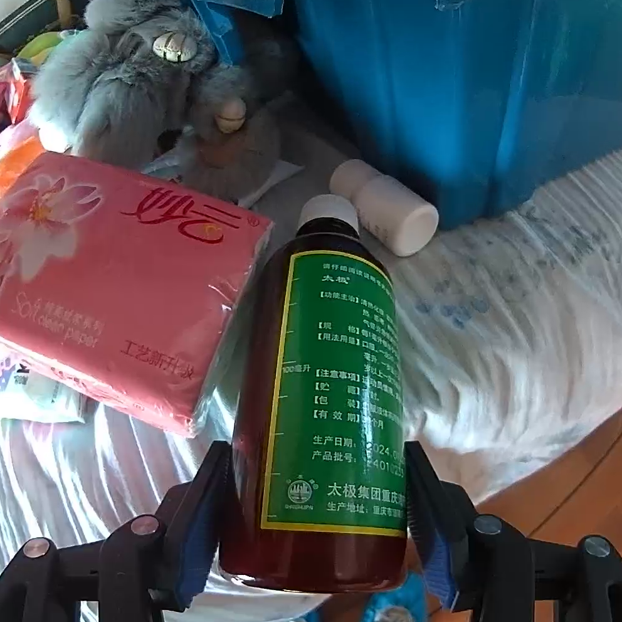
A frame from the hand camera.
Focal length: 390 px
Suppose the image is a map with north at the bottom. Is the white bottle seen at (387, 209) north of the brown medicine bottle seen at (325, 398)?
no

Suppose both were swapped for identical balls at the same spots. Which ball would appear larger, the white bottle seen at (387, 209) or the brown medicine bottle seen at (325, 398)?
the brown medicine bottle

